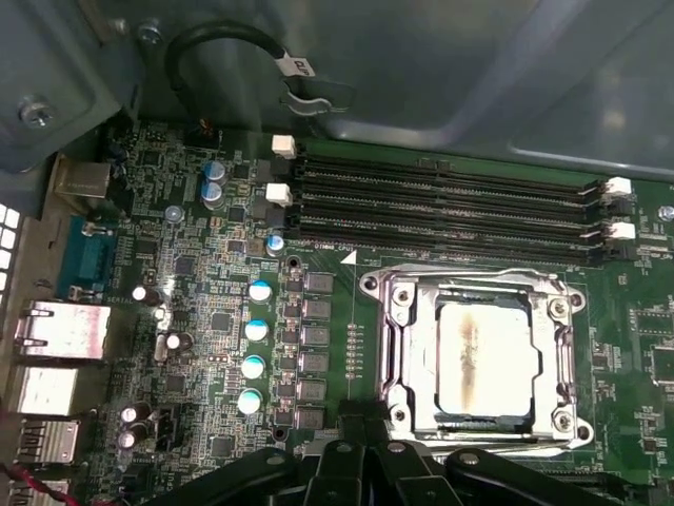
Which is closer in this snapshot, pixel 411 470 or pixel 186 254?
pixel 411 470

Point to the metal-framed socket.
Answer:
(398, 348)

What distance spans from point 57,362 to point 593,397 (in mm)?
209

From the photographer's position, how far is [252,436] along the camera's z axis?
6.26 inches

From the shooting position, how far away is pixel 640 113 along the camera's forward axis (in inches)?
6.19

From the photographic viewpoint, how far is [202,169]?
17.7 cm

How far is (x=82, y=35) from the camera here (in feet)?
0.332

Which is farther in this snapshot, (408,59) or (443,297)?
(443,297)

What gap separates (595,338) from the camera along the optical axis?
187mm

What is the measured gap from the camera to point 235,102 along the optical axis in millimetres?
165

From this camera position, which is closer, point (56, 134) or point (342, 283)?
point (56, 134)

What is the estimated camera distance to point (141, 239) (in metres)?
0.168

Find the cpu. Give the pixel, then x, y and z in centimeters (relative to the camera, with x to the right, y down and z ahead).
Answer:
[482, 354], at (6.0, 3.9, 17.0)

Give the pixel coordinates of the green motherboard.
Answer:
[211,315]

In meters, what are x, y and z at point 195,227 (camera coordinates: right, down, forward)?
(-0.058, -0.013, 0.172)

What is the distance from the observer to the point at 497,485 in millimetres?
99

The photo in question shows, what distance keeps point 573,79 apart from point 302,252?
4.61 inches

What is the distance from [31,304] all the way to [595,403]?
0.221 m

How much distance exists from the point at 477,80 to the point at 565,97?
3.3cm

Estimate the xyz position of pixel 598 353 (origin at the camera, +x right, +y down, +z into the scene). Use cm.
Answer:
(11.8, 4.3, 18.5)
